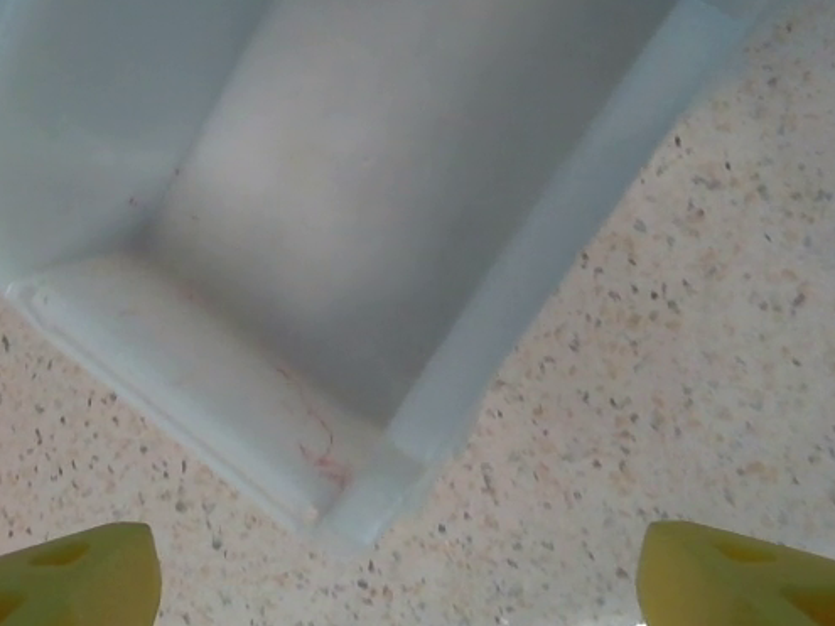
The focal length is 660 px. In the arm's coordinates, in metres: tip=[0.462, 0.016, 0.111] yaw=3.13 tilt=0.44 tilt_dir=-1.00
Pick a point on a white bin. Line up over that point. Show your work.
White bin: at (280, 154)
Spot straight below the gripper: (427, 498)
Offset right in the image ≈ -0.060 m
Offset up in the image ≈ 0.070 m
Image right, in the arm's axes = (cos(yaw), sin(yaw)) = (cos(3.13), sin(3.13)) = (-1.000, 0.012)
Image up, in the arm's axes = (-sin(yaw), cos(yaw)) = (-0.012, -1.000)
Move = offset right * image right + offset up * image up = -0.060 * (-1.000, 0.012) + 0.070 * (-0.012, -1.000) = (0.059, -0.071) m
Target = tip + move = (0.462, 0.016) + (0.059, -0.071) = (0.521, -0.055) m
Distance to move = sqrt(0.059^2 + (-0.071)^2) = 0.092 m
Lined up already (within 0.02 m)? 0.092 >= 0.02, so no
